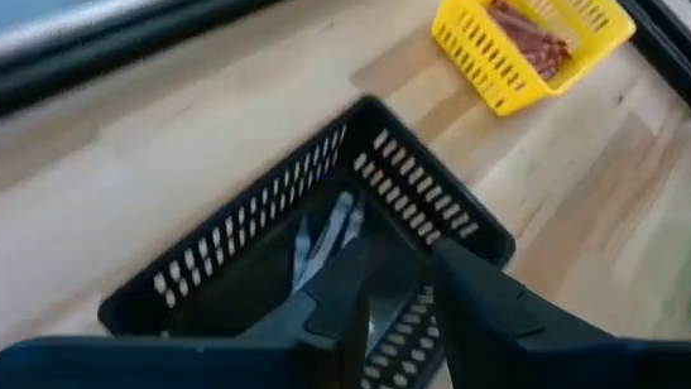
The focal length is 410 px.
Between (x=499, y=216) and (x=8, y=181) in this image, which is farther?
(x=499, y=216)

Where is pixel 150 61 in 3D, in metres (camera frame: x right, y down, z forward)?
(-0.111, -0.076, 0.237)

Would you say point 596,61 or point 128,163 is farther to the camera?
point 596,61

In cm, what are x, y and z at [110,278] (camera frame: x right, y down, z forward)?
(-10.8, 3.9, 19.4)

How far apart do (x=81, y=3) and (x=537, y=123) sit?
32.4 centimetres

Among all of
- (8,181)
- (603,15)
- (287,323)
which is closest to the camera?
(287,323)

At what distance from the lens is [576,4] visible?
13.57 inches

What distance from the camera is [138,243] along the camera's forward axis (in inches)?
8.01

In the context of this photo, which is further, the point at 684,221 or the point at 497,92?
the point at 684,221

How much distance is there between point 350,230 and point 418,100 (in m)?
0.118

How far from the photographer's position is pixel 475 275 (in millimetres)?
80

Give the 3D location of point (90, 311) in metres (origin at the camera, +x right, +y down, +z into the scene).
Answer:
(-0.113, 0.052, 0.188)

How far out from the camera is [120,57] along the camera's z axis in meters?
0.227

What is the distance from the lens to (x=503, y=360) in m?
0.061

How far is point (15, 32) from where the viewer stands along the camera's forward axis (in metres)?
0.211

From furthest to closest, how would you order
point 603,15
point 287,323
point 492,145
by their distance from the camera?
point 603,15 > point 492,145 > point 287,323

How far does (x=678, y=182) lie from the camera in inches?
14.36

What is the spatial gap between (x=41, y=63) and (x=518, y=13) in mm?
354

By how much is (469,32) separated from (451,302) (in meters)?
0.251

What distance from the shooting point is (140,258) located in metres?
0.201

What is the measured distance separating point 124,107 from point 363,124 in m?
0.128

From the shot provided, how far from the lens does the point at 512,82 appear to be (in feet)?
0.917

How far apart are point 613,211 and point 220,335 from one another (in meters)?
0.309
